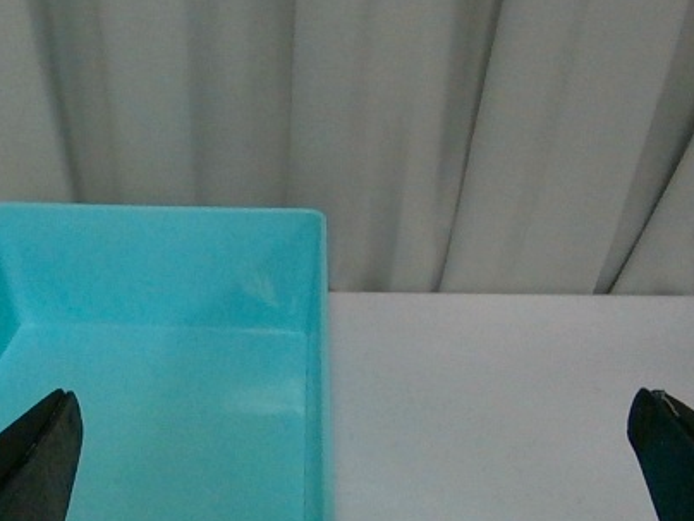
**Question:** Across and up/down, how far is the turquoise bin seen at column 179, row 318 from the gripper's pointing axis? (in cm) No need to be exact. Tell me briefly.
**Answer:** It's 9 centimetres to the left and 24 centimetres down.

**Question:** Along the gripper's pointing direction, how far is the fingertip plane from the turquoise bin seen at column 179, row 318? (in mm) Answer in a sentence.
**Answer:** Moving straight along its axis, the tool tip reaches the level of the turquoise bin seen at column 179, row 318 after 356 millimetres.

